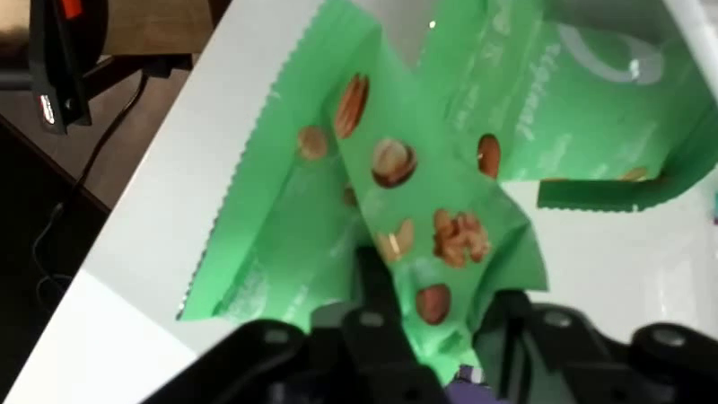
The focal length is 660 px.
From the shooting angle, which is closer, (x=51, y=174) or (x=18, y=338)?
(x=51, y=174)

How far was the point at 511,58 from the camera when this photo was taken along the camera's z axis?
184 mm

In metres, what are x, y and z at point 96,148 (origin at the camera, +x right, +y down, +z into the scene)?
(-0.627, -0.128, 1.531)

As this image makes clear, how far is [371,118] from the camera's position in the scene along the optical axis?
16.2 centimetres

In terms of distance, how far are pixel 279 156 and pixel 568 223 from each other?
119mm

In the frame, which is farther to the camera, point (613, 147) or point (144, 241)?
point (144, 241)

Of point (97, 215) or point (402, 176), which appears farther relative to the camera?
point (97, 215)

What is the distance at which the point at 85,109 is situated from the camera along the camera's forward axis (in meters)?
0.413

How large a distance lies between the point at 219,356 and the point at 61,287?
75.06 inches

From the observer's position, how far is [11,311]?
1.957 metres

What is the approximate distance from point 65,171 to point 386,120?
1.635m

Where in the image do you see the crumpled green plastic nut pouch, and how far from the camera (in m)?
(374, 195), 0.159 m

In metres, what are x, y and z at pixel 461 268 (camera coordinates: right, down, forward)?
(0.023, 0.015, 0.152)

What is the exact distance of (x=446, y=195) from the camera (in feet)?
0.514

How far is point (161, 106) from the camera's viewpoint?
1429mm

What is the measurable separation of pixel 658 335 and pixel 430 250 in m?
0.050

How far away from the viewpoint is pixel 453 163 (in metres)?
0.160

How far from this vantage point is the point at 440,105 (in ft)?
0.666
